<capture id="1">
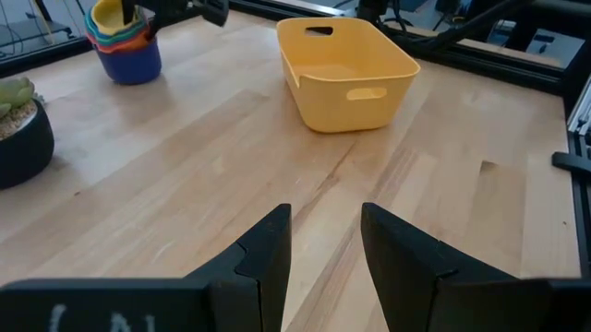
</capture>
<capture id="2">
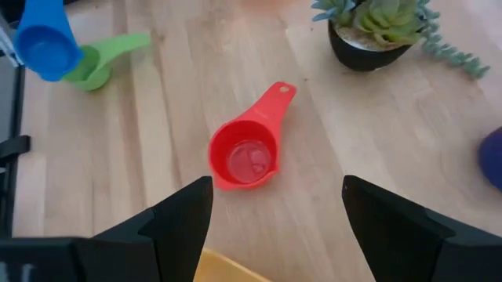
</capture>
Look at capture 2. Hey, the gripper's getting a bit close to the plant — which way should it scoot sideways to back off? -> left
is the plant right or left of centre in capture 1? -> left
